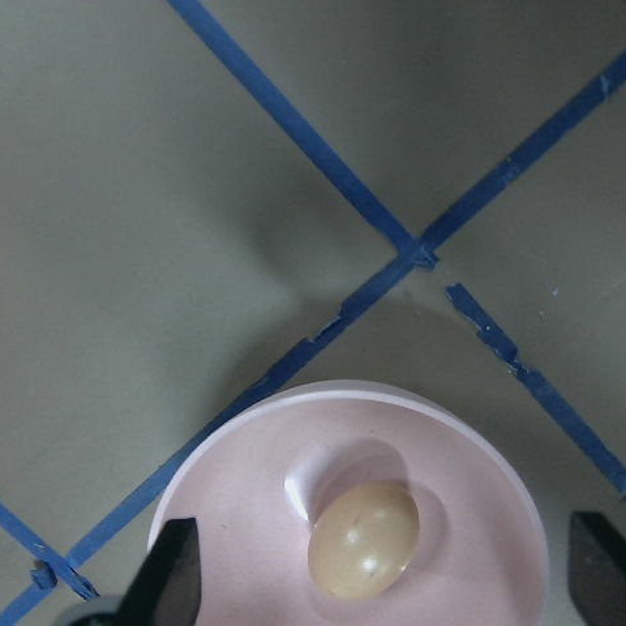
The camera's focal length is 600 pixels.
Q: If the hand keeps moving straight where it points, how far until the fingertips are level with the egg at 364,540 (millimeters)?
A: Around 66 millimeters.
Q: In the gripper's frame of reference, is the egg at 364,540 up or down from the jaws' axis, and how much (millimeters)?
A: 36 millimeters down.
